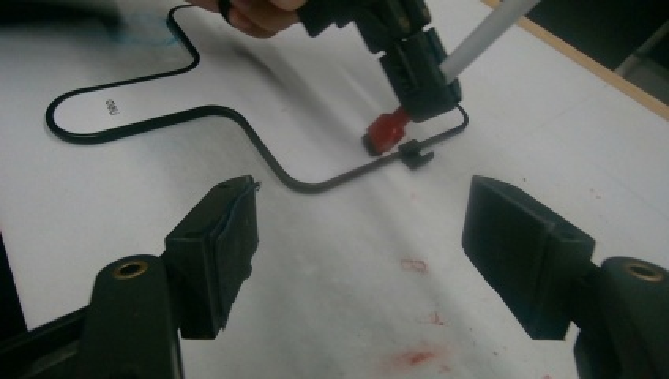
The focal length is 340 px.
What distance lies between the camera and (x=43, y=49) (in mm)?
213

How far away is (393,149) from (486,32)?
0.091m

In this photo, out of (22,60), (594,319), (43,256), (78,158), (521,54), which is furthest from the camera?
(521,54)

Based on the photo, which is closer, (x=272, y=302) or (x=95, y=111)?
(x=272, y=302)

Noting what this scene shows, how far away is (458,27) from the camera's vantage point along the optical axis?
369 millimetres

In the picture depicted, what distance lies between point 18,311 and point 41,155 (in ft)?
0.261

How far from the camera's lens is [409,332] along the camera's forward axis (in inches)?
6.08

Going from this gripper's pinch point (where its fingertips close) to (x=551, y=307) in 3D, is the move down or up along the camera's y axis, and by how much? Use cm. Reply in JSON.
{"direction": "down", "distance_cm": 1.9}

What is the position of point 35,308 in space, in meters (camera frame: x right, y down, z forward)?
(-0.113, 0.045, 0.129)

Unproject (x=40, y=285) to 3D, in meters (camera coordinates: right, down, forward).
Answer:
(-0.116, 0.038, 0.134)

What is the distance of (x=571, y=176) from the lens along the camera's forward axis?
0.253 m

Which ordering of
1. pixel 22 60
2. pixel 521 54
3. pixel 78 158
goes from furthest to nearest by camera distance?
1. pixel 521 54
2. pixel 22 60
3. pixel 78 158

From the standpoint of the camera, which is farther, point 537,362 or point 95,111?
point 95,111

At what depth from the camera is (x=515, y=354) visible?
0.159 meters

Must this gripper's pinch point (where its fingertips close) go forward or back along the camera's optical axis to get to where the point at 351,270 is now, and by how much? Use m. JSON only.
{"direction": "forward", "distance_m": 0.055}

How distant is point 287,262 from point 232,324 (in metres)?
0.036

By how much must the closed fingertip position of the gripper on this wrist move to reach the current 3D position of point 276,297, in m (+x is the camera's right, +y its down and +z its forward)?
(-0.034, 0.041, 0.039)

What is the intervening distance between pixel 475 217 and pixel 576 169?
0.712 feet

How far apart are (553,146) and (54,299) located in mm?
325

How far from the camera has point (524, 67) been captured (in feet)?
1.133

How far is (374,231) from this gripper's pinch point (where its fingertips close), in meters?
0.075

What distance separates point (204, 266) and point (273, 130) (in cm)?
15.1

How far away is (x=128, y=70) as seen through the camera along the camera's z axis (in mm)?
218

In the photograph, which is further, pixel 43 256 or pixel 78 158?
pixel 78 158

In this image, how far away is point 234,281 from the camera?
0.081 meters

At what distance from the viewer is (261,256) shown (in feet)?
0.528

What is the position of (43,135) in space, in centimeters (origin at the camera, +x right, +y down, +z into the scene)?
(-15.0, -2.8, 17.6)
